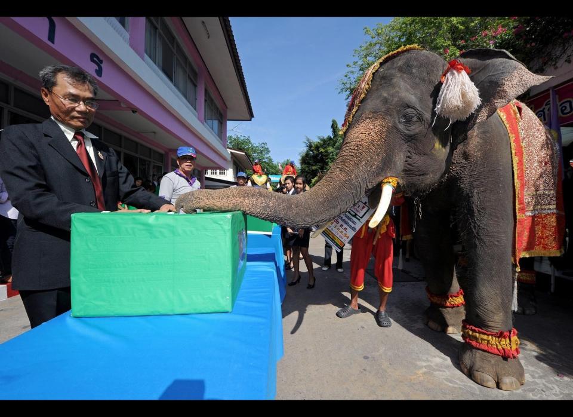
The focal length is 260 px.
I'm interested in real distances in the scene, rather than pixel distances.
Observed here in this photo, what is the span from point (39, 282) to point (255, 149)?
47.7 metres

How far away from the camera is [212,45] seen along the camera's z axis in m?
8.15

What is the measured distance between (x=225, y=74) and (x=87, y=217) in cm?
1069

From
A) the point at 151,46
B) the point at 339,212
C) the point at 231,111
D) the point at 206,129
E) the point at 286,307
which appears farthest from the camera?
the point at 231,111

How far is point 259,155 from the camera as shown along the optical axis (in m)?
47.7

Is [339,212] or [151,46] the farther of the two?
[151,46]

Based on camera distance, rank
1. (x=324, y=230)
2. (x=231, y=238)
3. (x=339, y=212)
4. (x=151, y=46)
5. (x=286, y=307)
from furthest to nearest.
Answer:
1. (x=151, y=46)
2. (x=286, y=307)
3. (x=324, y=230)
4. (x=339, y=212)
5. (x=231, y=238)

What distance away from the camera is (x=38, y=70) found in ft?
12.7

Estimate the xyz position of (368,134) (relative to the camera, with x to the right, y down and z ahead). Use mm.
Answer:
(594, -538, 1886)

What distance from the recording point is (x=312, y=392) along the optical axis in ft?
6.17

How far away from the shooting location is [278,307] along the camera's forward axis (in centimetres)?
208

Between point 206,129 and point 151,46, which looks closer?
point 151,46

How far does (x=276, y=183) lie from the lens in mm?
25891

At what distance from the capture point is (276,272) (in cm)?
267

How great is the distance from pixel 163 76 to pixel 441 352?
7.96 m

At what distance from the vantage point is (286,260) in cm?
596

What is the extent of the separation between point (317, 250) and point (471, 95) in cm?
628

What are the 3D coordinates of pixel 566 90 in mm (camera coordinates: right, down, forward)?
(3536, -1491, 3293)

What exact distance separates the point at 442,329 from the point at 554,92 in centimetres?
336

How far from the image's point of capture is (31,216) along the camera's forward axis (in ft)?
4.24

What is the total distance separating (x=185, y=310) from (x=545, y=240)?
3036 millimetres

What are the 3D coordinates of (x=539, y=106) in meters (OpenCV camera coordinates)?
(3.56, -1.44, 3.67)

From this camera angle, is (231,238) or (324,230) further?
(324,230)
